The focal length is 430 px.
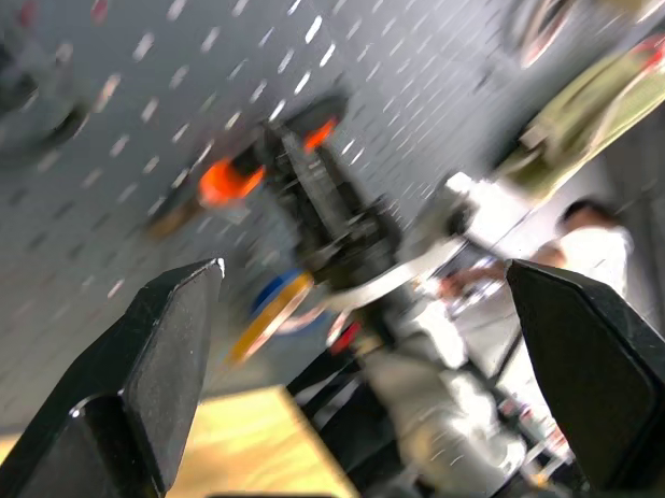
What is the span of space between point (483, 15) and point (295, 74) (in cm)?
23.2

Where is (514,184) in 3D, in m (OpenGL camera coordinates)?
(0.353, 0.125, -0.823)

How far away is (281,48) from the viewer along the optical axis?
0.26 metres

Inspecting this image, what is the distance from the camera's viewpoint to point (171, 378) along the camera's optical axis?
0.244ft

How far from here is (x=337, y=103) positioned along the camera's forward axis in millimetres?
317

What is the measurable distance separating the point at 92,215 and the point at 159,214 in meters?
0.04

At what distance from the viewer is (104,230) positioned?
265 millimetres

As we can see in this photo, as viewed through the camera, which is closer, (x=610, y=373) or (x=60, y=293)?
(x=610, y=373)

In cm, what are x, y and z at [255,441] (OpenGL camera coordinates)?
(-10.3, -25.8, -56.4)

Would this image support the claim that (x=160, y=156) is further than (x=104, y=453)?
Yes

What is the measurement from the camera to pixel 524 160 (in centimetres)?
80.4

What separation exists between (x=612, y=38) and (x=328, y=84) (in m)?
0.75

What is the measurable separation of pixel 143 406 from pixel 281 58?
0.24 m

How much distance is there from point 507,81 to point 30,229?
55.4 centimetres

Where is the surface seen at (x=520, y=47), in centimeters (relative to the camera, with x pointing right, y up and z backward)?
(22.2, 23.9, -50.2)

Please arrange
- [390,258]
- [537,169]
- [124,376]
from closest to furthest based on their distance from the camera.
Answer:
[124,376], [390,258], [537,169]

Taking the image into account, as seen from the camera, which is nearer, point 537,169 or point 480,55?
point 480,55

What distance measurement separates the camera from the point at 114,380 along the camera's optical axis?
0.06m

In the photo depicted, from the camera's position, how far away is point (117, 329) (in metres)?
0.07

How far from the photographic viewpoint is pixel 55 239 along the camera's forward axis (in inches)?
9.66

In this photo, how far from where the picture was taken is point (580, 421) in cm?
7.8

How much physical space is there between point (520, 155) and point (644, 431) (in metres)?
0.84

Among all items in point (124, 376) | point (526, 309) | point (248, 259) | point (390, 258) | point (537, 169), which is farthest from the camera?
point (537, 169)
